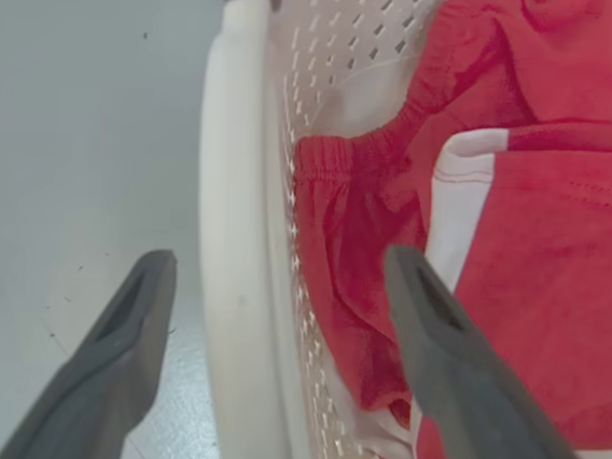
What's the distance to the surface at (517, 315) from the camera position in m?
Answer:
Approximately 0.18 m
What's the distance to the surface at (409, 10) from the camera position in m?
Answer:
Approximately 0.18 m
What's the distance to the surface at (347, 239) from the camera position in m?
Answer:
Approximately 0.21 m
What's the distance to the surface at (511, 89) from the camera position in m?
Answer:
Approximately 0.18 m
